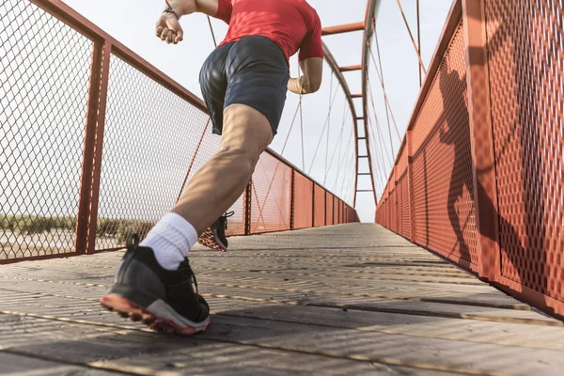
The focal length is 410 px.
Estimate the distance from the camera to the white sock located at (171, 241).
31.7 inches.

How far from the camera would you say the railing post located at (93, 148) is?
90.4 inches.

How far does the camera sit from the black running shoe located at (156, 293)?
29.6 inches.

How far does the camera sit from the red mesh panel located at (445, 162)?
88.1 inches.

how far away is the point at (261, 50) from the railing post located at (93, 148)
60.1 inches.

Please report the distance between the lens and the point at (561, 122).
37.9 inches.

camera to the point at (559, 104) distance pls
38.0 inches.

